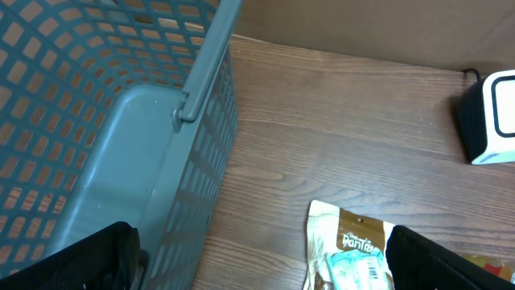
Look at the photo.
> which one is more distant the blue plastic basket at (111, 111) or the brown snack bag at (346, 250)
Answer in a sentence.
The blue plastic basket is further.
